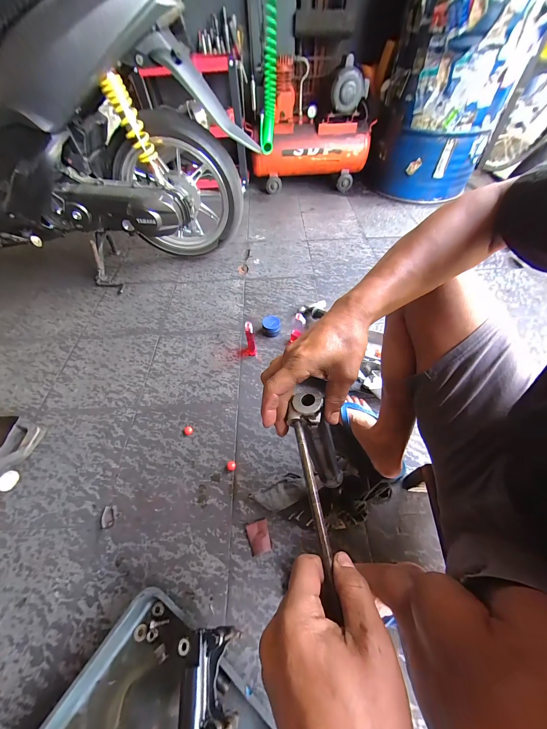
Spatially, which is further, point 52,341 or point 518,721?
point 52,341

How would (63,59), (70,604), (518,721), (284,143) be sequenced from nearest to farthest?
(518,721)
(70,604)
(63,59)
(284,143)

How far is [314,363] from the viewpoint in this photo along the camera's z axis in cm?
25.7

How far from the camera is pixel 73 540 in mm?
560

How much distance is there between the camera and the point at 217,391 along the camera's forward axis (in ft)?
2.537

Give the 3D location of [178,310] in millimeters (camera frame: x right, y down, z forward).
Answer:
(-368, -209, 988)

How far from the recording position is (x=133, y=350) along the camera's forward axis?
0.873 metres

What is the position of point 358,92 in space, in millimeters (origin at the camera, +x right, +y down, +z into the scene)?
(420, -1348, 1264)

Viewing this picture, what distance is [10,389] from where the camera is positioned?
79.7 centimetres

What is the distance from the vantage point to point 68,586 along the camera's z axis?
1.691ft

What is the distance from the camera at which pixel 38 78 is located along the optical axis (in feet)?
2.531

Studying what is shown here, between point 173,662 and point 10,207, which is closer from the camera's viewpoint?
point 173,662

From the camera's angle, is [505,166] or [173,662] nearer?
[173,662]

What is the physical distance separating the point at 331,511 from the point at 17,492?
2.472 feet

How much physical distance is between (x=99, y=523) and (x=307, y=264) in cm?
111.8

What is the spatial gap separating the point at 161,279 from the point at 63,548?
3.105ft

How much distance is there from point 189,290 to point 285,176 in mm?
1029

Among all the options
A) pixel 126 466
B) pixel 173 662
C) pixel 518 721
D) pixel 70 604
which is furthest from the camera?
pixel 126 466

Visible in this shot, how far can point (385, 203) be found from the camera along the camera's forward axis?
4.727 ft

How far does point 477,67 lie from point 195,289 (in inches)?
58.23

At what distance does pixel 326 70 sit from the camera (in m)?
1.345

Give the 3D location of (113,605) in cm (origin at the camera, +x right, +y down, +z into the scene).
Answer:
(-31.2, 47.1, 49.8)

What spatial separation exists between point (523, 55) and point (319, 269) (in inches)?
46.61
